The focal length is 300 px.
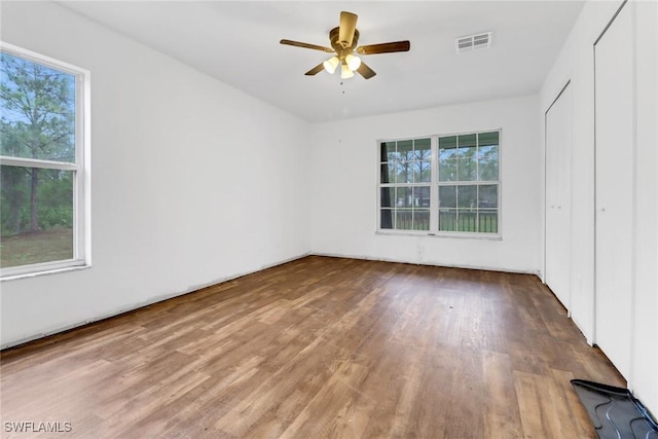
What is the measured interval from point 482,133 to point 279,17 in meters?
3.85

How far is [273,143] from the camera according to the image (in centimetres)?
526

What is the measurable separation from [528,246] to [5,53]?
6.44m

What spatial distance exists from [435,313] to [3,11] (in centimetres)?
446

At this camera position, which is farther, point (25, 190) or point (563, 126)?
point (563, 126)

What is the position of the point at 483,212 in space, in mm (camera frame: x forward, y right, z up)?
(5047, 2639, 123)

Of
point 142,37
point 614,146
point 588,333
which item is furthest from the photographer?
point 142,37

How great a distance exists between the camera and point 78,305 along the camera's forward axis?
8.80 ft

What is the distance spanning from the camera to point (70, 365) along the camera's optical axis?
2082mm

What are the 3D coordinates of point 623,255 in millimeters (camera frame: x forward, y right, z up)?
(1871, 1862, -228)

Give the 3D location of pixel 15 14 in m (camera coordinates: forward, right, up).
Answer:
(2.30, -2.44, 1.59)

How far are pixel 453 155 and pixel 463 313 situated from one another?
3.13 meters

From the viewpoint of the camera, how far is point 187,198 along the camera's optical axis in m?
3.72

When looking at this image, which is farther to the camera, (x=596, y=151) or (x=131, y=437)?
(x=596, y=151)

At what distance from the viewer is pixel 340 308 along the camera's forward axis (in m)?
3.20

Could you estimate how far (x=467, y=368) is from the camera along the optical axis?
2041mm

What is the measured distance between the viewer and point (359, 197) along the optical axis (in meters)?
5.99

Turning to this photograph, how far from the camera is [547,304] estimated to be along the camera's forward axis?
3.30m

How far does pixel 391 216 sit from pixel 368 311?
299cm

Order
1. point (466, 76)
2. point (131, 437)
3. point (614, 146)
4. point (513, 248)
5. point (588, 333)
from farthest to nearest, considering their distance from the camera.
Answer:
point (513, 248) > point (466, 76) > point (588, 333) > point (614, 146) > point (131, 437)

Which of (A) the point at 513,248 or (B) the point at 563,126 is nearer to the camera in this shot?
(B) the point at 563,126

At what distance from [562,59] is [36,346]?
5.61 metres

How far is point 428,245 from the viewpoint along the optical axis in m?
5.39
